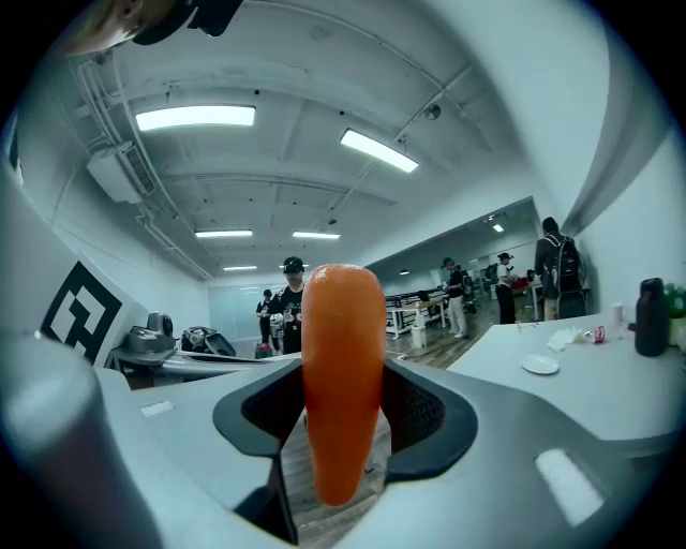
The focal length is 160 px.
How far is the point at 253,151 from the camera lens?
1815 millimetres

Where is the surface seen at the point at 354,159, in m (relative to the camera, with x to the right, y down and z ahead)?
(0.200, -1.905, 2.320)

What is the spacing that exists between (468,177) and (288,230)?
4.438 meters

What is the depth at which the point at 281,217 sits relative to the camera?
380.8 centimetres

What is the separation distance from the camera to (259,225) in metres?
3.946

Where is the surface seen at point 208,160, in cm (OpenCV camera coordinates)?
(-194.4, -168.4, 166.4)

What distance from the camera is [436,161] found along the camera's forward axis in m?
2.138

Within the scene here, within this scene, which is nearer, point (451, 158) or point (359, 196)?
point (451, 158)

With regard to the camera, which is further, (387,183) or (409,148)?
(387,183)

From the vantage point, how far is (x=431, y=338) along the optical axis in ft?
9.623

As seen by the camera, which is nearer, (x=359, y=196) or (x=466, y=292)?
(x=466, y=292)

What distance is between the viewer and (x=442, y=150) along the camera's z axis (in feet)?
6.514

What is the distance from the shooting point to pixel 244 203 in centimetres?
298.3

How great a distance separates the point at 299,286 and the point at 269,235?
12.786ft

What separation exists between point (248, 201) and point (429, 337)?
15.492 ft

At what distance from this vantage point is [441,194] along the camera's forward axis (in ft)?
8.633

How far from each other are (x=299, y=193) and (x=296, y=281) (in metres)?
2.527

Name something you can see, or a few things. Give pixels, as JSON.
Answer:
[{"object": "carrot", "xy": [341, 376]}, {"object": "plate", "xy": [538, 366]}]
